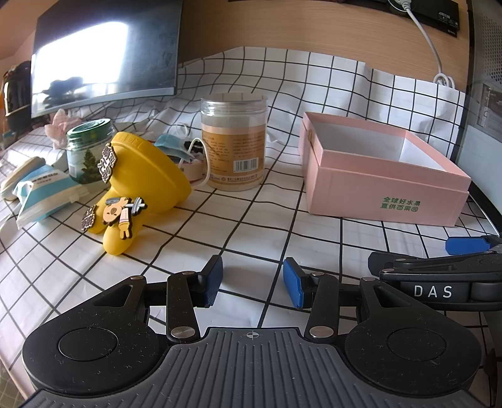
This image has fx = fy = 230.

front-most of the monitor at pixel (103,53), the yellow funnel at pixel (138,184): The yellow funnel
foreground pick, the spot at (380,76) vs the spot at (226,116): The spot at (226,116)
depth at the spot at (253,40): 17 inches
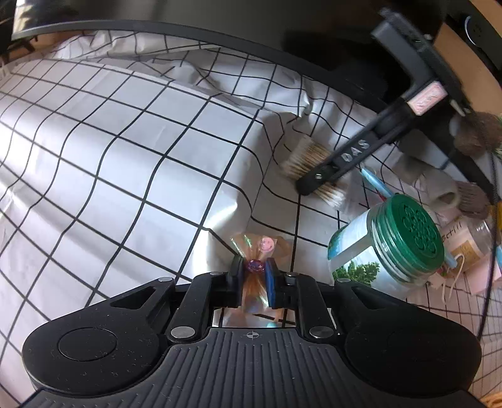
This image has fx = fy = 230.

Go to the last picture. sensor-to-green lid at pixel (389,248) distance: 5 inches
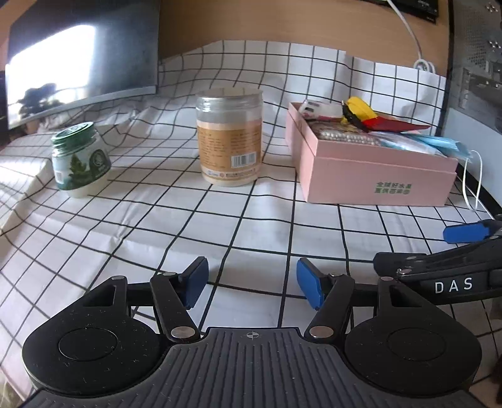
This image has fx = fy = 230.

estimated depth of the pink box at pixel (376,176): 9 inches
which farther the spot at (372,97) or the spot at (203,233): The spot at (372,97)
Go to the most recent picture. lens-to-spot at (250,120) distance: 9 inches
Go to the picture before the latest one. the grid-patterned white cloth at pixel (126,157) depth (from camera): 6 inches
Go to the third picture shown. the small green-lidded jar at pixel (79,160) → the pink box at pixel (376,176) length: 13 inches
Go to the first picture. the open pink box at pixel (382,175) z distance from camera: 8 inches
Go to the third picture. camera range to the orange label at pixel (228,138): 9 inches
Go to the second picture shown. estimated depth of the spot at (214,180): 7 inches
